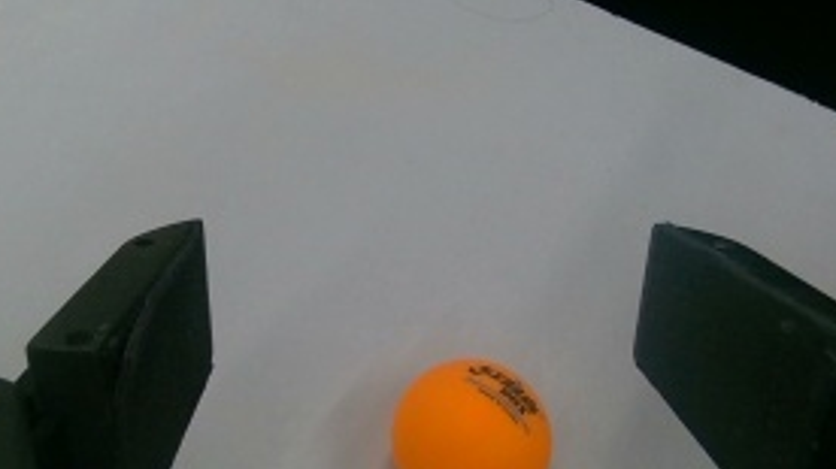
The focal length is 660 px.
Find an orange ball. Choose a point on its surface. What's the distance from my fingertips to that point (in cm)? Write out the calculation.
Where the fingertips would meet: pixel (416, 269), depth ≈ 11.2 cm
Orange ball: pixel (471, 422), depth ≈ 15.1 cm
Forward = object depth − fingertip depth = 15.1 − 11.2 = 3.9 cm
Right of the fingertips ≈ 1.6 cm
Down from the fingertips ≈ 3.6 cm
Distance = √(forward² + right² + down²) = √(3.9² + 1.6² + 3.6²) = 5.5 cm
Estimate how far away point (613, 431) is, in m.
0.196
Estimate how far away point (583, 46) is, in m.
0.306
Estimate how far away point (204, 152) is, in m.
0.242
